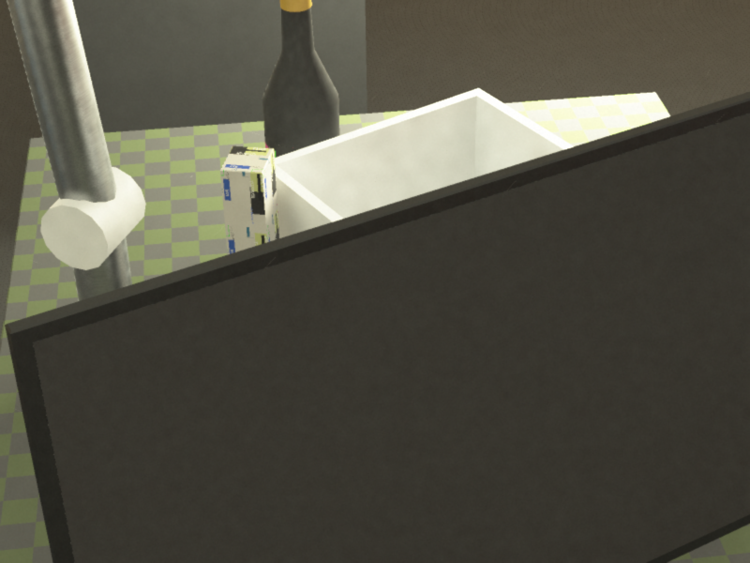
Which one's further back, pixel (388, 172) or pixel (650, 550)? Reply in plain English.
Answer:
Between pixel (388, 172) and pixel (650, 550), the one lying at greater depth is pixel (388, 172).
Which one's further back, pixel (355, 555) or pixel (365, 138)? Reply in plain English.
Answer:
Between pixel (355, 555) and pixel (365, 138), the one lying at greater depth is pixel (365, 138).
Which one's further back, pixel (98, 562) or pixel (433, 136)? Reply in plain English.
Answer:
Between pixel (98, 562) and pixel (433, 136), the one lying at greater depth is pixel (433, 136).
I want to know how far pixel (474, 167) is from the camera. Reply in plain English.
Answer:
The depth of pixel (474, 167) is 1.50 m.
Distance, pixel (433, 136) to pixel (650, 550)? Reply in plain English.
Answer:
Going straight from pixel (433, 136) to pixel (650, 550) covers 0.58 m.
